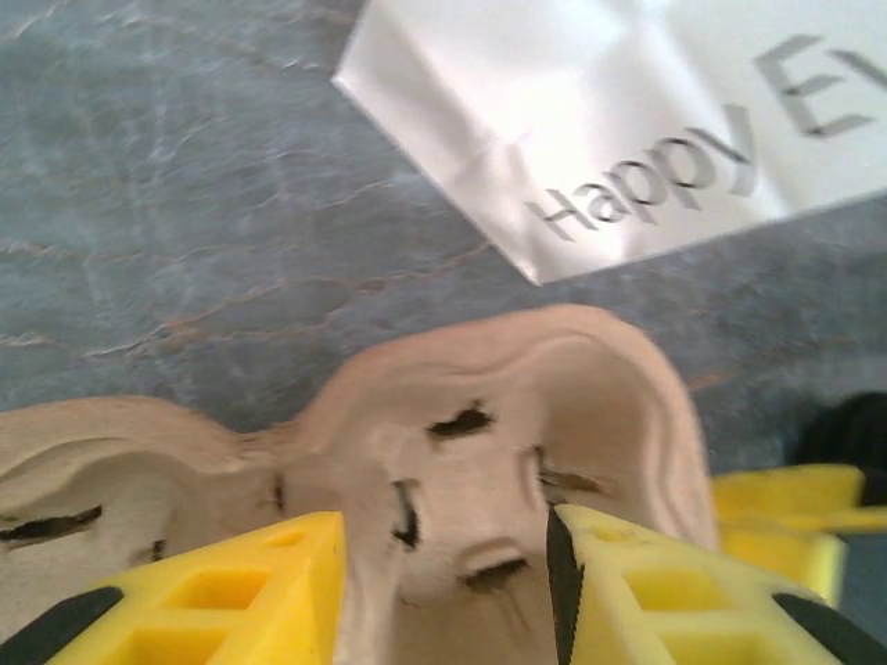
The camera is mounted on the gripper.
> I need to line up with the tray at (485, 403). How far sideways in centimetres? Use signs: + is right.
1.1
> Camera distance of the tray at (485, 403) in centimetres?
15.0
